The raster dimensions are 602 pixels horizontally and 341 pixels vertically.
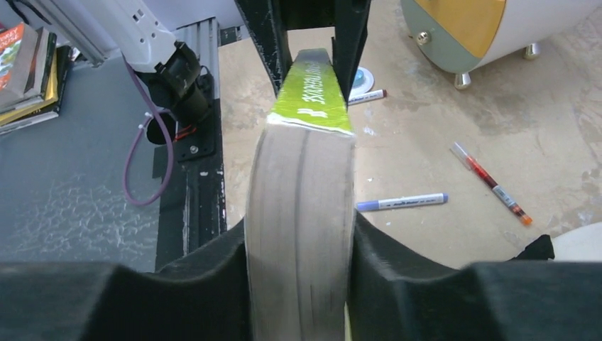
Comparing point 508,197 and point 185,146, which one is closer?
point 508,197

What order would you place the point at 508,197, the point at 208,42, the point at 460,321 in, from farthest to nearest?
the point at 208,42, the point at 508,197, the point at 460,321

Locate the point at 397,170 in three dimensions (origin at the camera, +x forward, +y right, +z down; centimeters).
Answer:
(45.6, 13.4, -0.8)

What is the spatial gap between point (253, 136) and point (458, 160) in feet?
1.08

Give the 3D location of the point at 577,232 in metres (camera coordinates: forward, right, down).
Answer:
(0.344, 0.306, 0.064)

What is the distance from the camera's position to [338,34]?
0.514 feet

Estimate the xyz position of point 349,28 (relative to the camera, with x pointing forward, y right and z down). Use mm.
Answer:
(155, 22, -74)

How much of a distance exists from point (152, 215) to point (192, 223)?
76mm

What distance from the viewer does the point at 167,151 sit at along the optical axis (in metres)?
0.55

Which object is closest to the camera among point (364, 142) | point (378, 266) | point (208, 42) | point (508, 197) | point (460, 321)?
point (460, 321)

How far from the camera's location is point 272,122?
83mm

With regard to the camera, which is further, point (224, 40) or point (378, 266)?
point (224, 40)

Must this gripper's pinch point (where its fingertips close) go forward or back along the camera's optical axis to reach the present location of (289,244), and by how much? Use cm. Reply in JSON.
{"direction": "back", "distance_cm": 6.5}

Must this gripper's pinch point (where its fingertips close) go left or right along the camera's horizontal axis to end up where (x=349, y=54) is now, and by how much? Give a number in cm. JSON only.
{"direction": "right", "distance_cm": 2.4}

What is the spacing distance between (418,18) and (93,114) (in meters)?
0.66

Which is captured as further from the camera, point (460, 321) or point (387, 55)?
point (387, 55)

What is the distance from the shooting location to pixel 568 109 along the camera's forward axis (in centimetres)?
44.8

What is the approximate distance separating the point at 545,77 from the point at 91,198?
78.1cm

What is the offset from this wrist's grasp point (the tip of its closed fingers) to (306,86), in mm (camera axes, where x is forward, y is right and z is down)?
(-28, 1, -51)

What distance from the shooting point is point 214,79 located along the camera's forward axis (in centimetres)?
62.6

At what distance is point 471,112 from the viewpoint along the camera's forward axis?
1.564 feet

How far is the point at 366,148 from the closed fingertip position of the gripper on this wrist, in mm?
351

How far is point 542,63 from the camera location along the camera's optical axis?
494mm

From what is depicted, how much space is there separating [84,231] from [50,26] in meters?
0.59

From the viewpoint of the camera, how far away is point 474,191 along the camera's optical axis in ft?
1.37

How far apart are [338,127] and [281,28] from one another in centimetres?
10.1

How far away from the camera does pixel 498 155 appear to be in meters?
0.43
